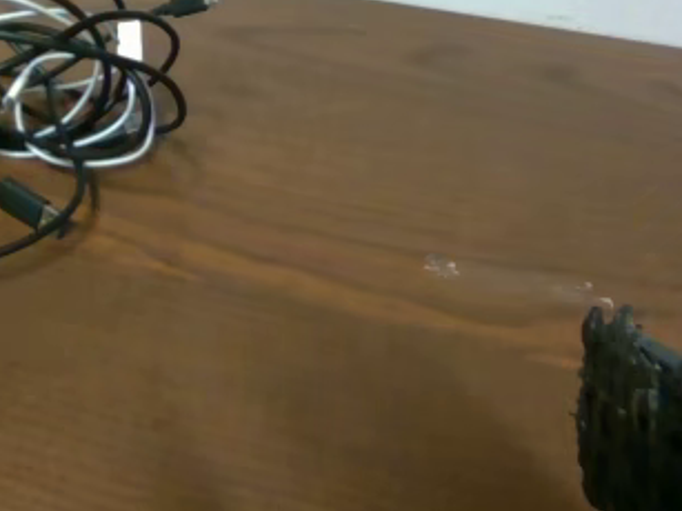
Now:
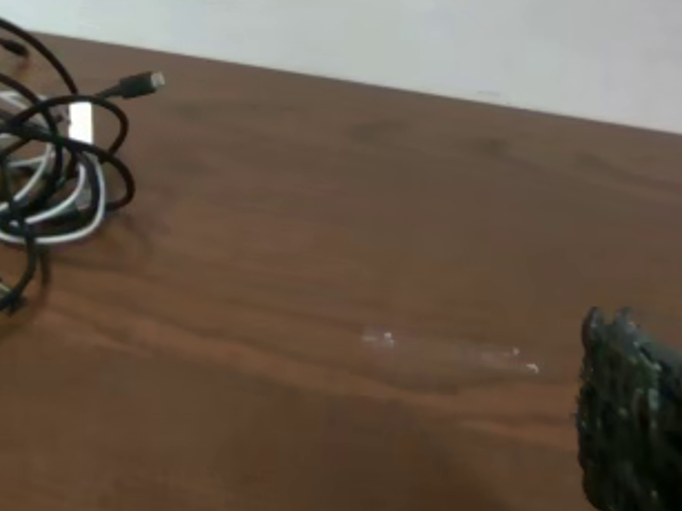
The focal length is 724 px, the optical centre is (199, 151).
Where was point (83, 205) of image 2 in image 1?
[132, 128]
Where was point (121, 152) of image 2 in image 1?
[172, 72]
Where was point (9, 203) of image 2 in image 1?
[57, 126]
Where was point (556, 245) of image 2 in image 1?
[630, 176]
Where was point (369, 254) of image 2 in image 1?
[430, 182]
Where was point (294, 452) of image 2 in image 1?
[353, 381]
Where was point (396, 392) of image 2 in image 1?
[460, 323]
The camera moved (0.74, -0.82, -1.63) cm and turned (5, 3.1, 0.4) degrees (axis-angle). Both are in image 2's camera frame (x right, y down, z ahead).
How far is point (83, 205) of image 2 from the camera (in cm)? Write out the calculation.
In image 1: (132, 128)
Lens distortion: small
Without the rotation = (132, 128) rotated by (-5, -3.1, -0.4) degrees = (92, 192)
Shift in y = 192 - 205 = -13 px
Pixels from centre = 192 - 151 = 41 px
Depth = (focal length · move down - pixels from centre · move ahead) / shift = (724 · (-0.82) - 41 · (-1.63)) / (-13) = (-593.68 - (-66.83)) / (-13) = -526.85 / (-13) = 40.5 cm
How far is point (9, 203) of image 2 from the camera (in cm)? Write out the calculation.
In image 1: (57, 126)
Lens distortion: small
Without the rotation = (57, 126) rotated by (-5, -3.1, -0.4) degrees = (16, 190)
Shift in y = 190 - 203 = -13 px
Pixels from centre = 190 - 151 = 39 px
Depth = (focal length · move down - pixels from centre · move ahead) / shift = (724 · (-0.82) - 39 · (-1.63)) / (-13) = (-593.68 - (-63.57)) / (-13) = -530.11 / (-13) = 40.8 cm
